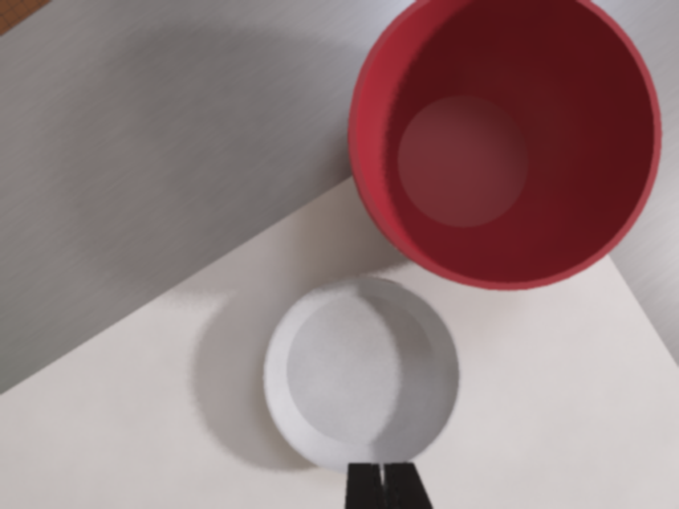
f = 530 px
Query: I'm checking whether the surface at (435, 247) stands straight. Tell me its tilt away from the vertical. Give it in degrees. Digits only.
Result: 34
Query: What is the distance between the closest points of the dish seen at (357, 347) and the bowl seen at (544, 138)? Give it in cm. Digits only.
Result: 1.5
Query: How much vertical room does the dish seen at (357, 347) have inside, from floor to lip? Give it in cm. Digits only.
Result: 1.2
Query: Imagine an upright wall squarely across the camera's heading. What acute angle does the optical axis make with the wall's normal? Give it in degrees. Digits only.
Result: 87
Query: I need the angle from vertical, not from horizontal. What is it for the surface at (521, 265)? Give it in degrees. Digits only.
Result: 17
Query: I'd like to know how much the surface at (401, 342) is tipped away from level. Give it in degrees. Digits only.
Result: 0
